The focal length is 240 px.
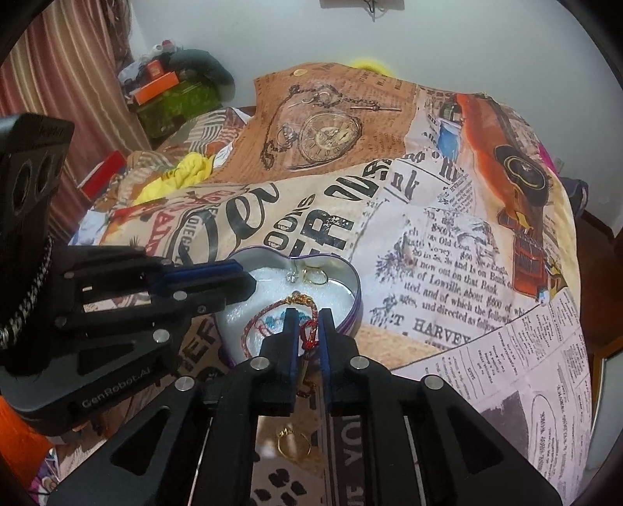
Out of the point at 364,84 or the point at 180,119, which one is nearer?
the point at 364,84

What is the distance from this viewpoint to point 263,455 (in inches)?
4.20

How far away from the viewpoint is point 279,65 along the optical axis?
1.067m

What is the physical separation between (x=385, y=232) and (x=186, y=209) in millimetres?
221

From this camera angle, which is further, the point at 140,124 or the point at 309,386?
the point at 140,124

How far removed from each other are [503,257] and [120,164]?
4.434 feet

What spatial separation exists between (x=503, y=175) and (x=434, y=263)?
36.4 centimetres

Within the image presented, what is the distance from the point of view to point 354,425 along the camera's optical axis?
0.117m

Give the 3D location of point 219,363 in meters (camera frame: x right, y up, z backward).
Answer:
(-0.058, -0.073, -0.147)

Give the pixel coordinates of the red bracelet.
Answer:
(308,338)

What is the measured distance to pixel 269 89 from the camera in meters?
0.468

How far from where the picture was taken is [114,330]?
0.071 m

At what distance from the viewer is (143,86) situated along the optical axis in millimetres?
912

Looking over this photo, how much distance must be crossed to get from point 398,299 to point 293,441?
0.123 meters

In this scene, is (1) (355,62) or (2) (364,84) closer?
(2) (364,84)

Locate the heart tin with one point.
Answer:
[352, 288]

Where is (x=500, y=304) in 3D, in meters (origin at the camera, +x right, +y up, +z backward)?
(0.159, -0.038, -0.143)

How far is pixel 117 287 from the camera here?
0.103 m

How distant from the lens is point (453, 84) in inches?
30.66
